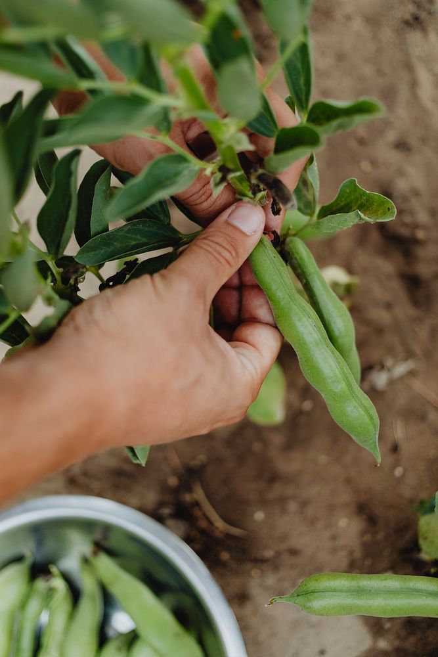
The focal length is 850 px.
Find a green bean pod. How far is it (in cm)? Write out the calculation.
Location: (314, 349)
Endpoints: (255, 248), (379, 461)
Span in pixels = √((379 - 255)² + (461 - 248)²) = 246 px
True span ≈ 14.2 cm
Depth = focal length × true span / span in pixels = 850 × 14.2 / 246 = 49.1 cm
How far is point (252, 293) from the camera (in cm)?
55.6
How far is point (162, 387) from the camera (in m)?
0.443
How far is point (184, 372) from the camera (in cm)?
45.1
